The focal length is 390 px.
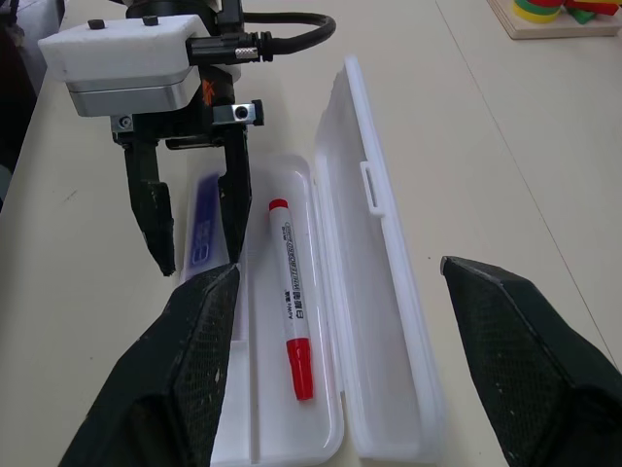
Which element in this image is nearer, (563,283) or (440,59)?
(563,283)

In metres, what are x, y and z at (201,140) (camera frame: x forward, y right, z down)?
(0.204, -0.056, -0.050)

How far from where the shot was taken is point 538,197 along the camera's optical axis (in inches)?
11.86

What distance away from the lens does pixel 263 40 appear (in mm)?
148

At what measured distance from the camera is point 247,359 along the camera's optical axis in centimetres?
21.9

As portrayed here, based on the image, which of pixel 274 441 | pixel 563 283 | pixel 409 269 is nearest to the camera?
pixel 409 269

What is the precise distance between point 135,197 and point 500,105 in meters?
0.322

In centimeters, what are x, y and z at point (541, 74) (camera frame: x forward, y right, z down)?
(37.7, 23.4, -16.0)

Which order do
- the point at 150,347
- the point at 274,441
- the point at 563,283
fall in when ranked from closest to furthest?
the point at 150,347 < the point at 274,441 < the point at 563,283

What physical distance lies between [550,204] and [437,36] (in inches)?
8.36

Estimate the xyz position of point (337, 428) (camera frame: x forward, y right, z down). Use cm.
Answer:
(20.4, 1.7, 10.3)

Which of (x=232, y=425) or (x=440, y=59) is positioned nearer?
(x=232, y=425)

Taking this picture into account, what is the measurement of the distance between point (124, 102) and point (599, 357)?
0.153 m

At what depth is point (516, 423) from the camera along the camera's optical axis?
69 mm

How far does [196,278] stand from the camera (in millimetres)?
86

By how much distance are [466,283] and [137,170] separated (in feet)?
0.555

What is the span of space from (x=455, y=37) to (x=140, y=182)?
1.181 feet

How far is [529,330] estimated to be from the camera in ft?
0.215

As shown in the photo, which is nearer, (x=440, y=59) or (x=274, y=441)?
(x=274, y=441)

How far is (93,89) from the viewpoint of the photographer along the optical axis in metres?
0.134

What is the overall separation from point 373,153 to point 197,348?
0.390 feet

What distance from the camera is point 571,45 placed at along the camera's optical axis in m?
0.406

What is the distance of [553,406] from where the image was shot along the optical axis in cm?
6.0
